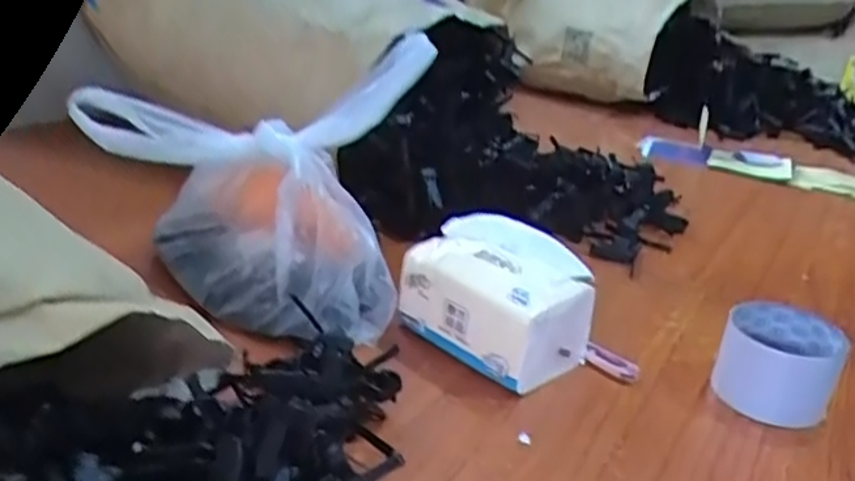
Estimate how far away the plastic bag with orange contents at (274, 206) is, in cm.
64.7
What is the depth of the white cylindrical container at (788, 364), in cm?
59.9
